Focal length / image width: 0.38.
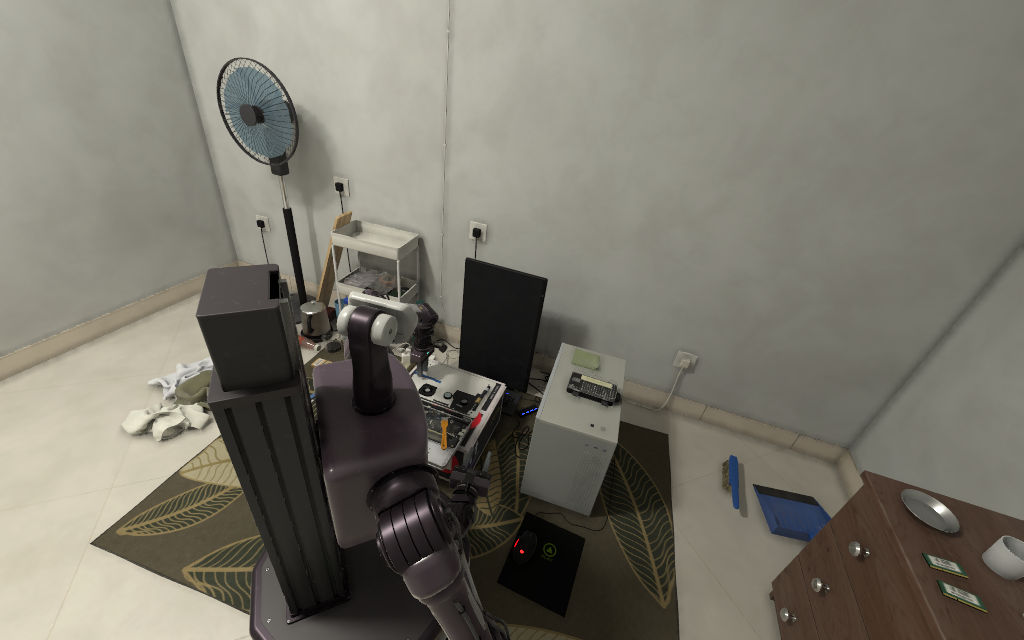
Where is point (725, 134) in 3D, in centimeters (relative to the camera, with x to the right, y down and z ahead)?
(72.9, -63.4, 139.9)

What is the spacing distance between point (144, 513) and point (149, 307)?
1286 mm

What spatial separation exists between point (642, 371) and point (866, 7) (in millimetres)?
1432

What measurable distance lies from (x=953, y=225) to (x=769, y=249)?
505mm

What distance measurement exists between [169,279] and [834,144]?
3019mm

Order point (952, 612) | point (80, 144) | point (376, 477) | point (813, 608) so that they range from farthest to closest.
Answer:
1. point (80, 144)
2. point (813, 608)
3. point (952, 612)
4. point (376, 477)

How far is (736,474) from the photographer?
164.6 centimetres

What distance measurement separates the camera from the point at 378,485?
0.686m

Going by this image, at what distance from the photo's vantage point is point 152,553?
1.209 metres

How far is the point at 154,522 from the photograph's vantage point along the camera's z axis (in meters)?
1.282

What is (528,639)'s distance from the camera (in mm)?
1143

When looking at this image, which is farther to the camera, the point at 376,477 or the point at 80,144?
the point at 80,144

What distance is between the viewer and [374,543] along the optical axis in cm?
105.8

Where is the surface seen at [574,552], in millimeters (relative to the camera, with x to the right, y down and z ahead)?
(207, 772, 1360)

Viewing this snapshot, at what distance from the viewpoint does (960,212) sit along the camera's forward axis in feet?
4.238

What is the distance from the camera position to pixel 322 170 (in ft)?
6.623

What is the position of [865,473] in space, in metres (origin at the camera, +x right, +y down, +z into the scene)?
(0.877, 0.381, 1.016)

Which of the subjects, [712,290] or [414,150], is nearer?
[712,290]

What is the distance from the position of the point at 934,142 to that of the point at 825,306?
23.04 inches

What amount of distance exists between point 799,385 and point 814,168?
0.890 m

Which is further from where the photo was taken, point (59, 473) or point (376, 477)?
point (59, 473)

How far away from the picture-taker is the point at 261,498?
685 mm

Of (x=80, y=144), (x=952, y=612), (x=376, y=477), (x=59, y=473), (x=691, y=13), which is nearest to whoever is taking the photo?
(x=376, y=477)
